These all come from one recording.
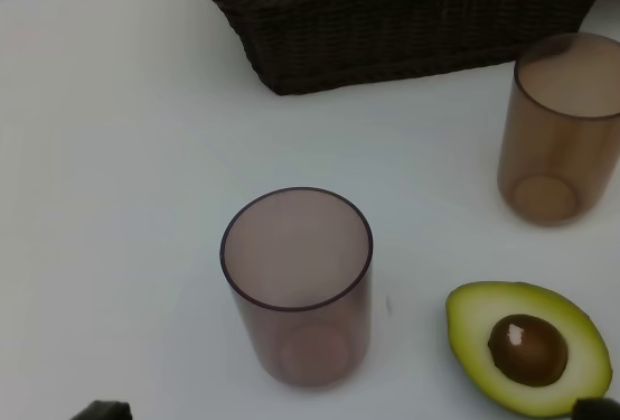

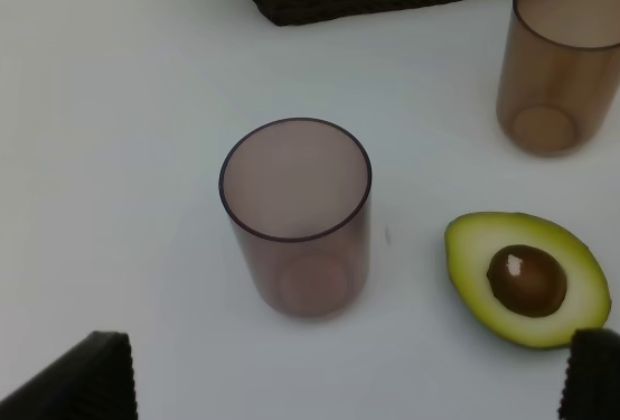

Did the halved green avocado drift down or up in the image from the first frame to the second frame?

up

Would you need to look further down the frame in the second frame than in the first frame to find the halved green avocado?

no

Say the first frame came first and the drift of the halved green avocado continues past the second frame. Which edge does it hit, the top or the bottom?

the top

